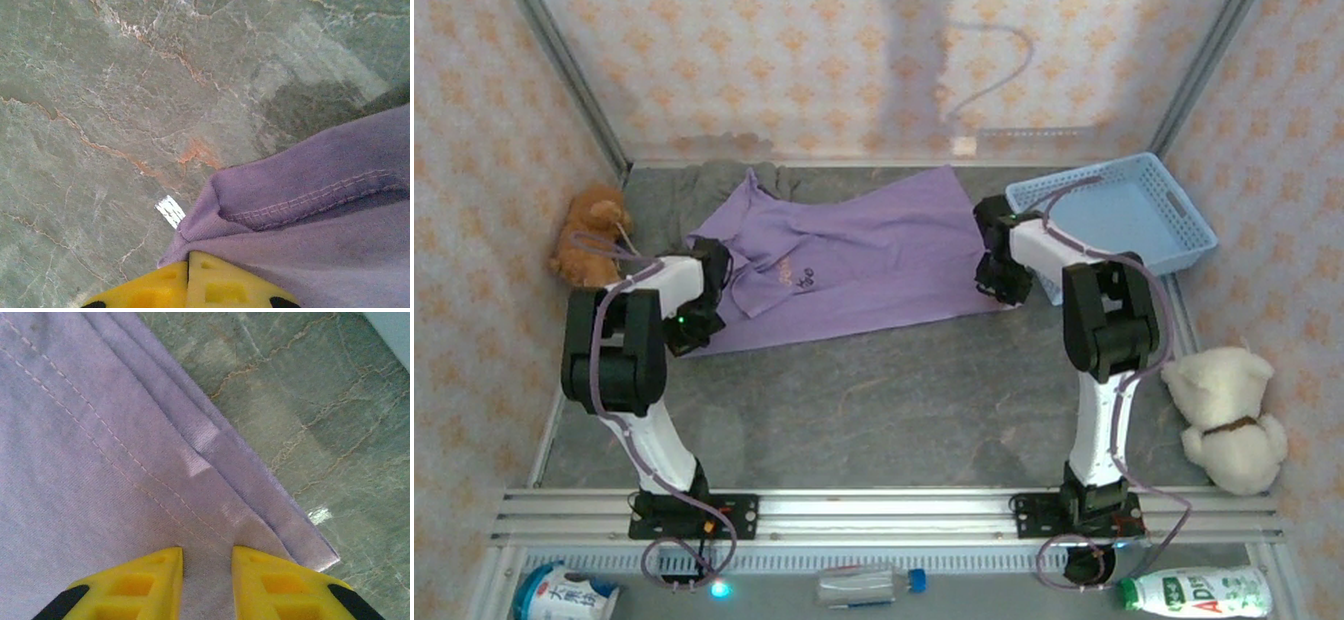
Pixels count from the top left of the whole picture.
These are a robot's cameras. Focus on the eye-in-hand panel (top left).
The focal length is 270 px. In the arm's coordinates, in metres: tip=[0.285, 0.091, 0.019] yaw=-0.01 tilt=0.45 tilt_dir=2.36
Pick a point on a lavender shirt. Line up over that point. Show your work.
Lavender shirt: pixel (313, 229)
Where the gripper would land: (197, 255)
Gap right in the picture ≈ 0.039 m
Gap up in the picture ≈ 0.016 m
Picture right, in the arm's axes = (cos(yaw), sin(yaw)) = (cos(-0.01), sin(-0.01)) = (1.000, -0.010)
Picture up, in the arm's axes = (-sin(yaw), cos(yaw)) = (0.010, 1.000)
Move = gap right × picture right + gap up × picture up = 0.039 × (1.000, -0.010) + 0.016 × (0.010, 1.000) = (0.039, 0.016) m
Goal = tip + move = (0.285, 0.091) + (0.039, 0.016) = (0.324, 0.107) m
Length of the move = √(0.039² + 0.016²) = 0.042 m
Lined up before moving (within 0.02 m)? 0.042 ≥ 0.02, so no
